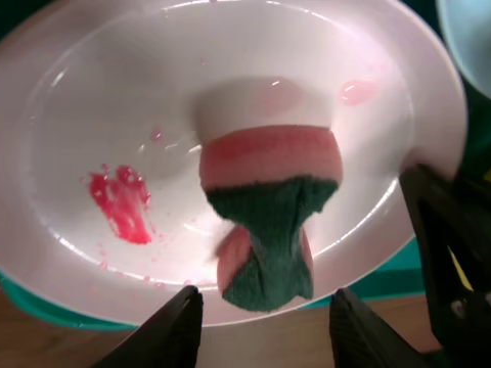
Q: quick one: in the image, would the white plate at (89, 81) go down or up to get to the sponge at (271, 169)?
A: down
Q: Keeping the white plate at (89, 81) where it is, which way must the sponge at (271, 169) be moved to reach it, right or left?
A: left
